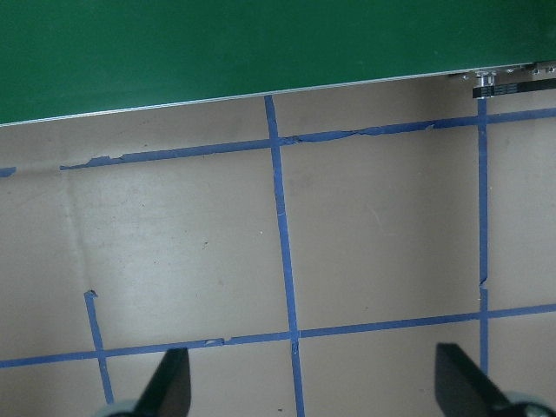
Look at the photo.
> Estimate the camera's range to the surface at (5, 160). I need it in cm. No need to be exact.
That's 47 cm.
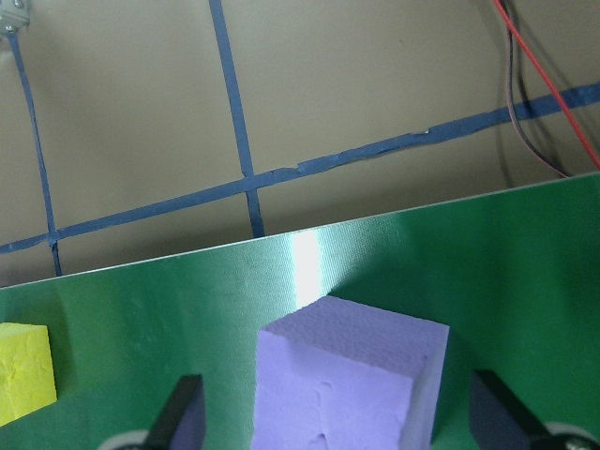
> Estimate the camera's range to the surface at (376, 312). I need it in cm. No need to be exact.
That's 20 cm.
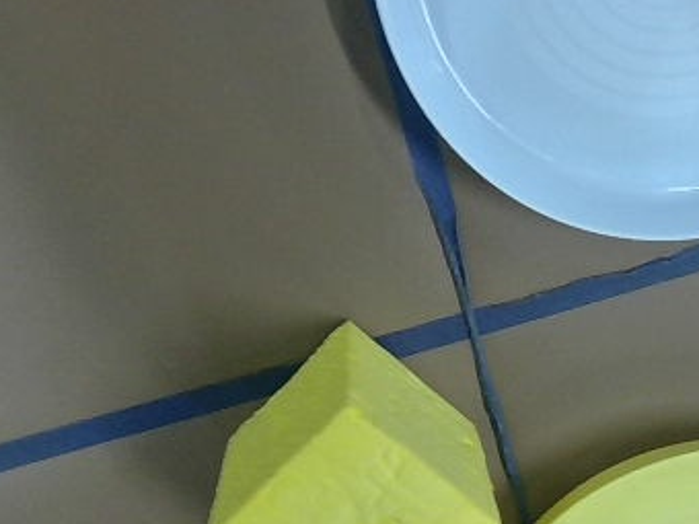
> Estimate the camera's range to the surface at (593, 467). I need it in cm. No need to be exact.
That's 34 cm.
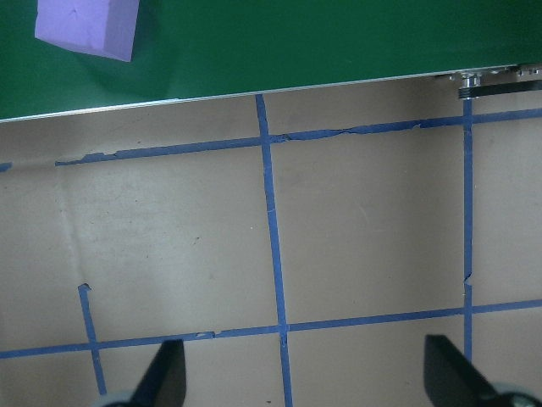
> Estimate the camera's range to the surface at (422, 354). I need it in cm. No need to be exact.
That's 52 cm.
